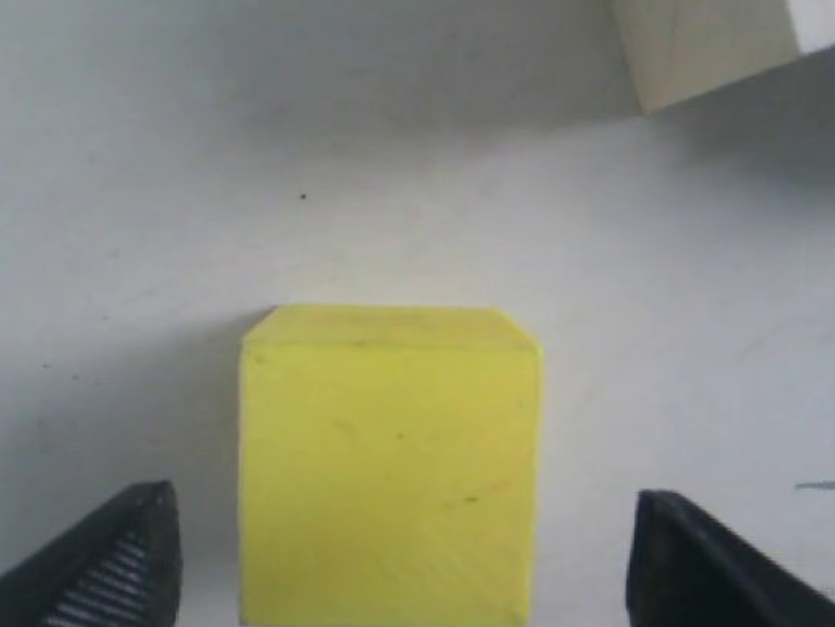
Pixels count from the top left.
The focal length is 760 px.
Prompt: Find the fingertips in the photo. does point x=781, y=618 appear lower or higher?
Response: lower

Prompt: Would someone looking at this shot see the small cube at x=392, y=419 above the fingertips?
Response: yes

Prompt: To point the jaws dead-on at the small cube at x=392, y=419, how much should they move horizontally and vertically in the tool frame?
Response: 4 millimeters left / 9 millimeters up

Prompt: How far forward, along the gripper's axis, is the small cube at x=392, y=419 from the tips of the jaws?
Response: 25 millimeters

